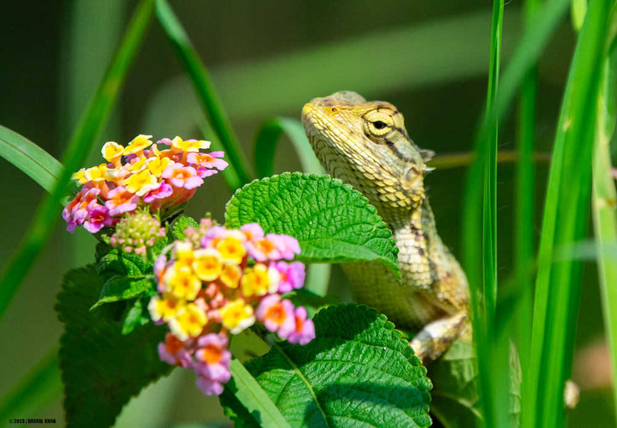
depth of the lantana flower cluster at (224, 295): 129 mm
required jaw opening for the lantana flower cluster at (224, 295): 31 mm
the green leaf at (316, 218) distance to camera: 146 mm
